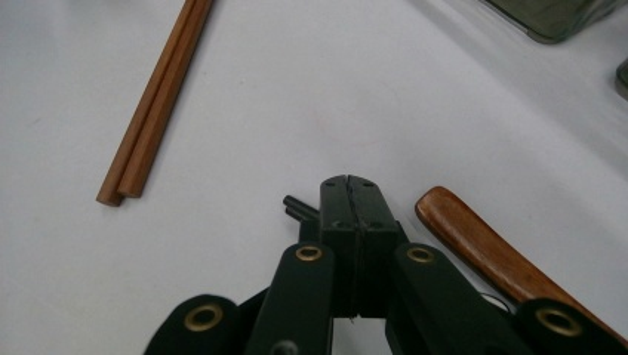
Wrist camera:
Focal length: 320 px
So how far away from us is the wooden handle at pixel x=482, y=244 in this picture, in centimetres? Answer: About 11.0 cm.
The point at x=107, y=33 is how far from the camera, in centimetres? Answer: About 19.0 cm.
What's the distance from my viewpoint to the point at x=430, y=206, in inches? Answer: About 4.7 in.
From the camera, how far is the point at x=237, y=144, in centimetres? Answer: About 14.5 cm.
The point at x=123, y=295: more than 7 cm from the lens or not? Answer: Yes.
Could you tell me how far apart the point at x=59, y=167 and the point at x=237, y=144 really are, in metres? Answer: About 0.086 m.
